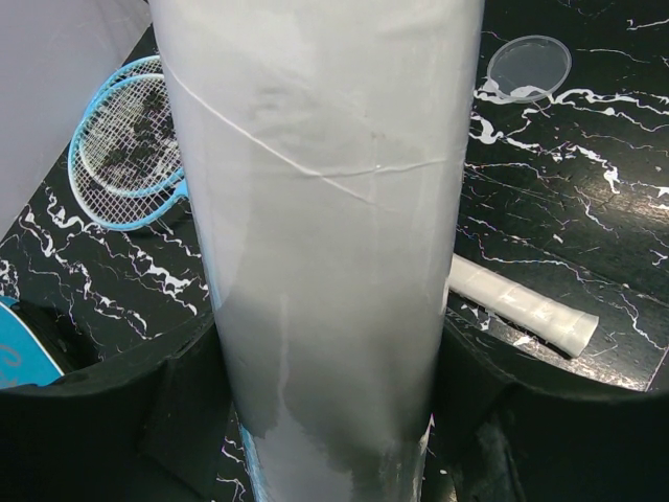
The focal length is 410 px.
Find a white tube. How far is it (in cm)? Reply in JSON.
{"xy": [568, 328], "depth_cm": 26.7}
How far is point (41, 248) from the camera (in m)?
0.524
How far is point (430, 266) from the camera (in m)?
0.082
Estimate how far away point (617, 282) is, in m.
0.287
